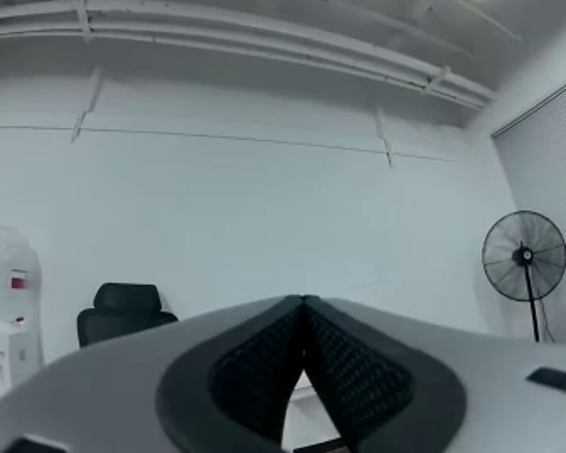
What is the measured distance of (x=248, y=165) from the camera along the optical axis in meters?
1.708

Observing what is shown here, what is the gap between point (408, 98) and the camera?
2360 millimetres

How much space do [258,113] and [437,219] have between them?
1.791 m

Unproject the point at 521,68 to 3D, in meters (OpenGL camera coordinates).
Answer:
(2.473, 1.511, -1.642)

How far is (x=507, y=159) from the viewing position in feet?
6.644

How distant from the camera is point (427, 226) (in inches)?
78.61

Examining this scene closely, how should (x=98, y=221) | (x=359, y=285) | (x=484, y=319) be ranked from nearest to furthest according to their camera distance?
(x=98, y=221) < (x=359, y=285) < (x=484, y=319)

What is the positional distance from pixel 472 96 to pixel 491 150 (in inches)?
24.95

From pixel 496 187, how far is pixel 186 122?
3.049m

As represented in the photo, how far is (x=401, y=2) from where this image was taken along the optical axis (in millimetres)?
1846

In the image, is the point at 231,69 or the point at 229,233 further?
the point at 231,69

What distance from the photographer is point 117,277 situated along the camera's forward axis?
1.359m

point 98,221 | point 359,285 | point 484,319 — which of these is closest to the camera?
point 98,221

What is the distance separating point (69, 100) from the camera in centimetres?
145.0

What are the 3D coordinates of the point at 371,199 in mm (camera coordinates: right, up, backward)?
(691, 198, -1906)

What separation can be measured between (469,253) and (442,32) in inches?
97.65

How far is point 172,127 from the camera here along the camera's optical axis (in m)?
1.625

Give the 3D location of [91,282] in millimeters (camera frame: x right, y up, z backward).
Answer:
(-1097, -360, -1312)

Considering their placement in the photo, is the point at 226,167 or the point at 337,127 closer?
the point at 226,167

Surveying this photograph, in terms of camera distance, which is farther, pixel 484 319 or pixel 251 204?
pixel 484 319

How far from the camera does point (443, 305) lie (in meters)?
1.867

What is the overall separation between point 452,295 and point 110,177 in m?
2.714

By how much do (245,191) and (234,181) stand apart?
9.7 cm
